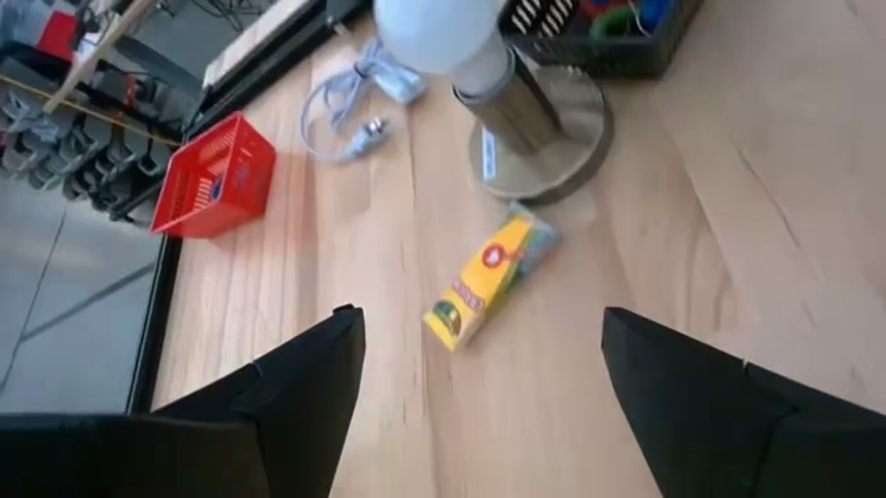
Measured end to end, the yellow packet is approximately 95 mm.
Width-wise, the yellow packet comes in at 31 mm.
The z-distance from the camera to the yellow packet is 272 mm.
